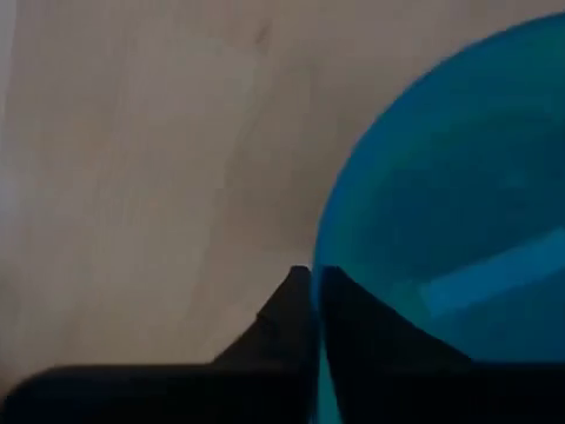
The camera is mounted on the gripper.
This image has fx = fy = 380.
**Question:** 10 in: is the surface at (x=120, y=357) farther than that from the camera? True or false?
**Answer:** False

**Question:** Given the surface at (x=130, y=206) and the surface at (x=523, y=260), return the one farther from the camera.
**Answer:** surface at (x=130, y=206)

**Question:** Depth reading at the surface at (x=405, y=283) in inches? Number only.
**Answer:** 4.8

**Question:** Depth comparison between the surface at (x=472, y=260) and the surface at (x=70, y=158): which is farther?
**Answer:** surface at (x=70, y=158)

